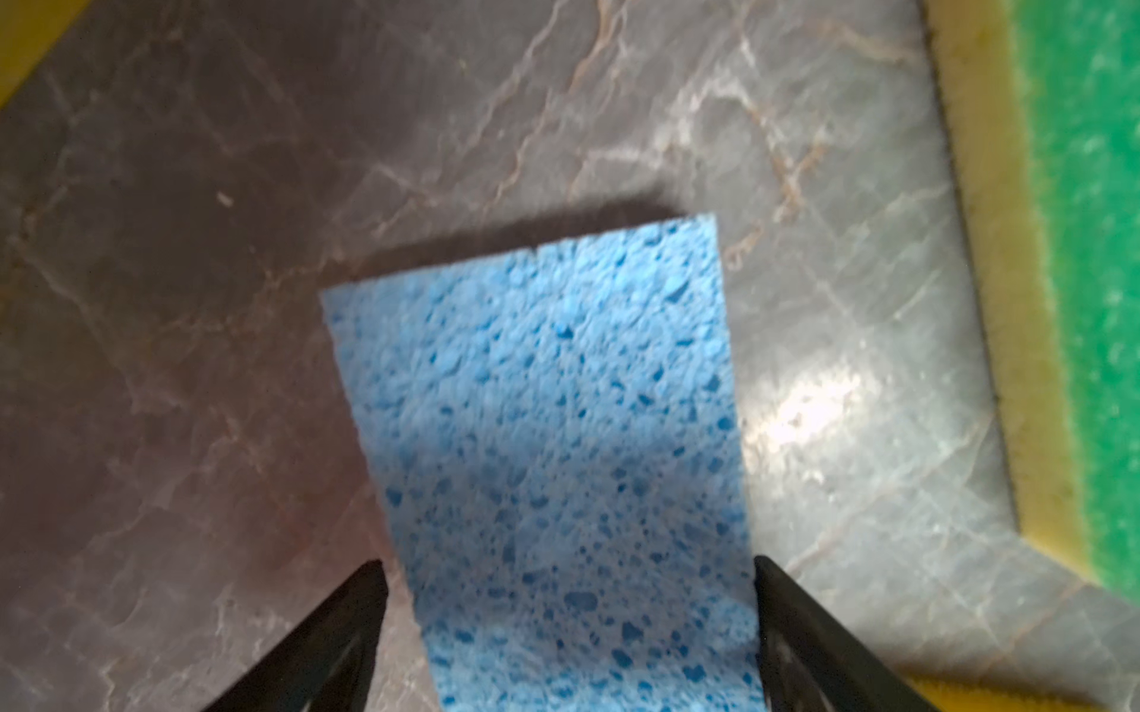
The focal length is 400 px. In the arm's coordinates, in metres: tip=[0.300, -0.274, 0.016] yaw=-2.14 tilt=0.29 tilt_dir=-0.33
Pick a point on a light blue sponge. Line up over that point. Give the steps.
Light blue sponge: pixel (536, 372)
Where the gripper would land: (562, 585)
Gap right in the picture ~ -0.004 m
Gap up in the picture ~ 0.049 m
Picture right, in the arm's axes = (cos(yaw), sin(yaw)) = (cos(-2.14), sin(-2.14)) = (-0.539, -0.842)
Picture up, in the arm's axes = (-sin(yaw), cos(yaw)) = (0.842, -0.539)
Move = gap right * picture right + gap up * picture up = -0.004 * (-0.539, -0.842) + 0.049 * (0.842, -0.539) = (0.043, -0.023) m
Target = tip + move = (0.300, -0.274) + (0.043, -0.023) = (0.343, -0.297) m
Length of the move = sqrt(0.043**2 + (-0.023)**2) = 0.049 m
Lined up to begin with (within 0.02 m)? 0.049 >= 0.02, so no
